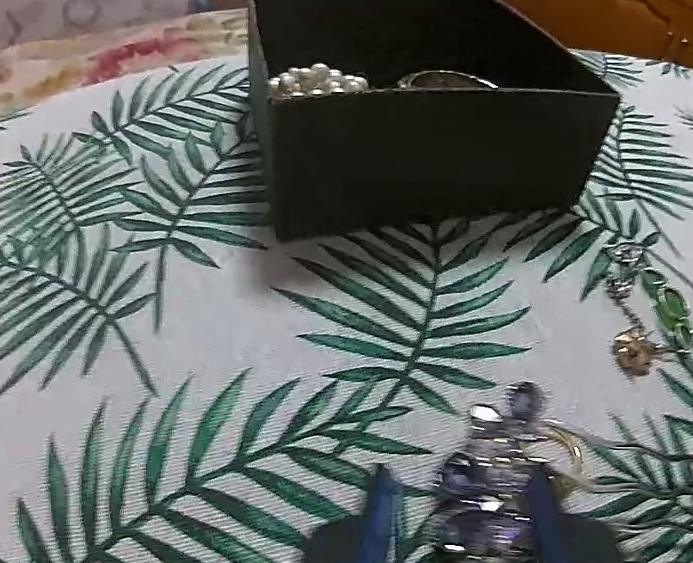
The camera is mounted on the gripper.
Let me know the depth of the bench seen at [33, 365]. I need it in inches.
It's 6.0 in away.

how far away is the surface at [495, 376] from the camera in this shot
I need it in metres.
Somewhere near 0.151 m.

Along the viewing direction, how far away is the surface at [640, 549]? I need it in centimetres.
I'd estimate 11.1 cm.

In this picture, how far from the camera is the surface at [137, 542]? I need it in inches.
I'd estimate 4.5 in.

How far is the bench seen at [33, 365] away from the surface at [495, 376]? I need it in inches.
5.9 in or so.

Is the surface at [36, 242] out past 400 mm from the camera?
No.

